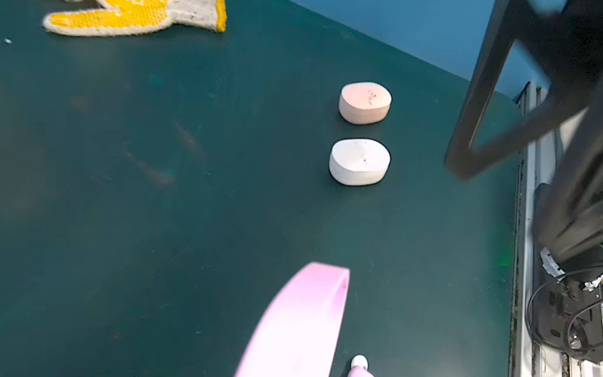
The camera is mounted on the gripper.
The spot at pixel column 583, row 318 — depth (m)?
0.33 m

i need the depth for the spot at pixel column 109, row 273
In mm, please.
331 mm

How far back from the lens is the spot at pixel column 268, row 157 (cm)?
42 cm

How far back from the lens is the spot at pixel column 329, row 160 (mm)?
432 mm

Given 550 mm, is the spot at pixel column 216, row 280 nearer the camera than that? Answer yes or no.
yes

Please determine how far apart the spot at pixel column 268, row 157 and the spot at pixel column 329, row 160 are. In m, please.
0.06 m

